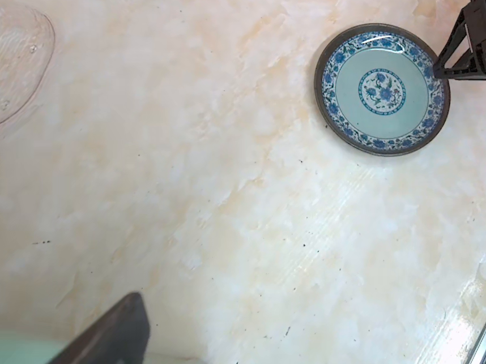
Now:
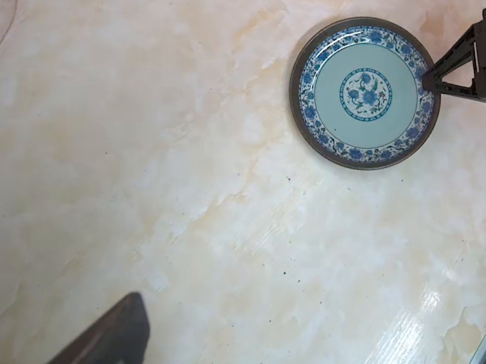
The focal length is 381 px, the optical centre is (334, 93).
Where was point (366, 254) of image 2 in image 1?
[379, 222]
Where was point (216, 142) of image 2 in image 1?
[233, 136]
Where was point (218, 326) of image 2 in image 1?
[248, 297]
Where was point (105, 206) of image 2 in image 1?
[141, 201]
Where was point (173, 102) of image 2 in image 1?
[192, 106]
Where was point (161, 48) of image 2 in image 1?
[178, 60]
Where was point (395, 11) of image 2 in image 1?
[388, 0]
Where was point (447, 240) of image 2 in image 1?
[457, 203]
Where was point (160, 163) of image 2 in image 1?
[185, 159]
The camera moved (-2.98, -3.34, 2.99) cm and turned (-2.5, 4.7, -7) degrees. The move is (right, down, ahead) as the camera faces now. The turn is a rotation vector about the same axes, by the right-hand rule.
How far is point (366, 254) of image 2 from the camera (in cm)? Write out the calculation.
Same point in image 1: (379, 222)
Lens distortion: small, but non-square pixels can throw off triangulation
Depth ~ 35.1 cm
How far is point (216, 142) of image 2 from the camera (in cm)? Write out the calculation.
Same point in image 1: (233, 136)
Lens distortion: small
With the camera's turn undone = (233, 136) rotated by (2.5, -4.7, 7) degrees = (196, 105)
Disparity in y = 105 - 142 = -37 px
Pixels from centre = 105 - 93 = 12 px
Depth = (focal length * move down - pixels from centre * move ahead) / disparity = (381 * (-3.34) - 12 * 2.99) / (-37) = (-1272.54 - 35.88) / (-37) = -1308.42 / (-37) = 35.4 cm
